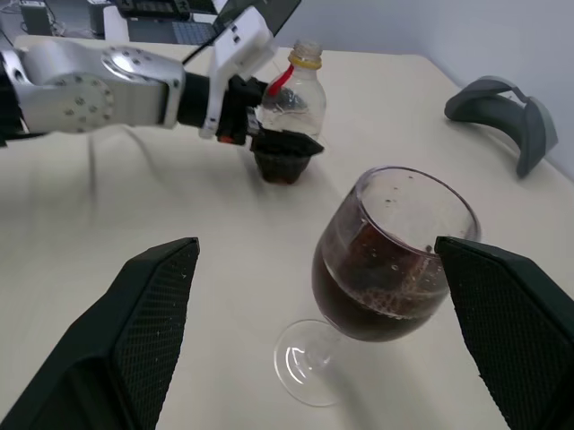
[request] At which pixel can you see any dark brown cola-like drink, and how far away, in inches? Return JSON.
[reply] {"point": [372, 300], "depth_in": 6.2}
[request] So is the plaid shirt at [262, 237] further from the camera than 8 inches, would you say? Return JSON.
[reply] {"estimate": null}
